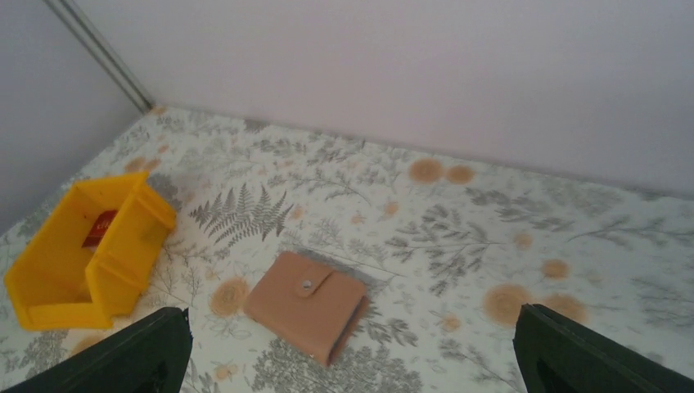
From the camera's point of view, is point [200, 95] or point [274, 241] farther away?
point [200, 95]
Guess how far point [587, 221] is from the lens. (Unit: centimeters) No need to be exact. Digits only.
33
At what distance from the camera does point [6, 169] appear? (Unit: centimeters) No need to be exact. Digits only.
59
